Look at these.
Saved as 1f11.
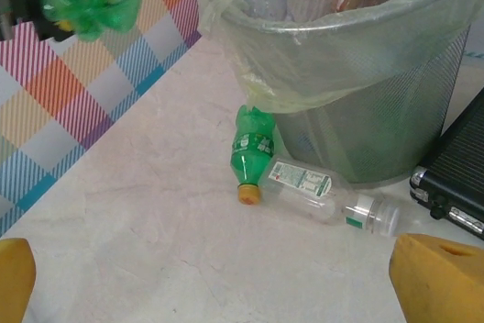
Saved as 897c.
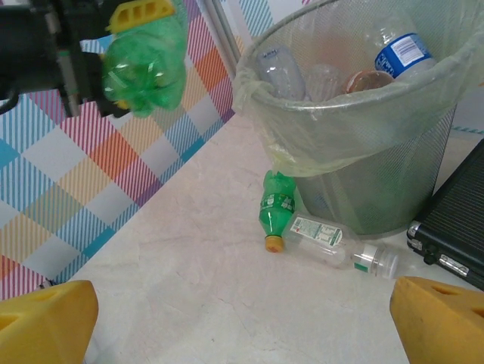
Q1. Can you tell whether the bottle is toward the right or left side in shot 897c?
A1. right

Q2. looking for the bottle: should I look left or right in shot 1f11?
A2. right

